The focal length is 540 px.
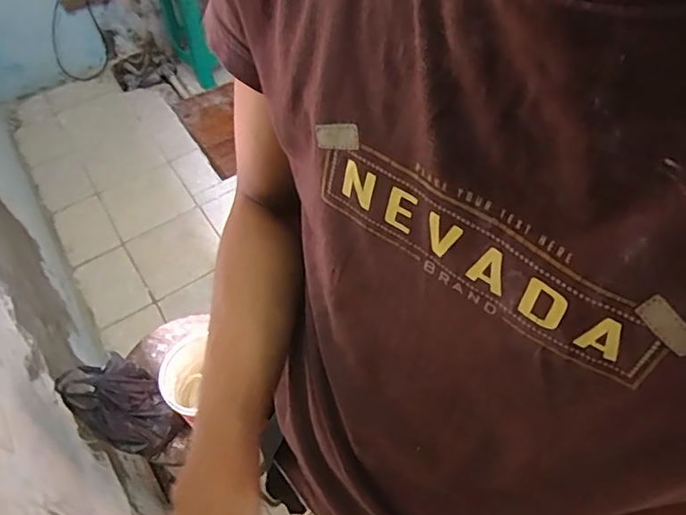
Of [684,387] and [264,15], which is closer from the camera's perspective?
[684,387]

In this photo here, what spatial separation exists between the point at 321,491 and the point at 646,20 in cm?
39.2

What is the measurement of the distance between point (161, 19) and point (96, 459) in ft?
6.42

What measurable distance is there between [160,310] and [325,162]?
1650mm

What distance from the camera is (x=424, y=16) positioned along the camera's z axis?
196 millimetres

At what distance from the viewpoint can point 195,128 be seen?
2.31 metres

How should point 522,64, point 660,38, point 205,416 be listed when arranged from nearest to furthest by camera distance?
point 660,38, point 522,64, point 205,416

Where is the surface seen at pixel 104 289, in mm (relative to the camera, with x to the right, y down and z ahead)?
(-811, 109, 1856)

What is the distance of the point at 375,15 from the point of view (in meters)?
0.22

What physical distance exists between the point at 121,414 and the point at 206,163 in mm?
1287

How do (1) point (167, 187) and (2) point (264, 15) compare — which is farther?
(1) point (167, 187)

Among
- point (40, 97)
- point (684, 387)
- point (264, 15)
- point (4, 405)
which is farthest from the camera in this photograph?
point (40, 97)

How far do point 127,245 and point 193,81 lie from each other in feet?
3.34

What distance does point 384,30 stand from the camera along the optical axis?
0.709 ft

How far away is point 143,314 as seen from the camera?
179.6 cm

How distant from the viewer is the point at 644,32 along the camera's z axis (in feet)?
0.49

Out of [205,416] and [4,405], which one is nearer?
[205,416]

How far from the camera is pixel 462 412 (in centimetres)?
29.8

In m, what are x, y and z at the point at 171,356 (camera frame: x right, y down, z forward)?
(-0.322, 0.187, 1.024)

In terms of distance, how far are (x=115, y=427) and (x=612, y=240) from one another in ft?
3.38

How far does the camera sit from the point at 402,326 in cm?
29.4

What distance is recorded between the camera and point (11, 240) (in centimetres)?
145.8

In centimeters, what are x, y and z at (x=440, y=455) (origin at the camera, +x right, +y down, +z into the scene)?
(6.0, 12.1, 32.9)
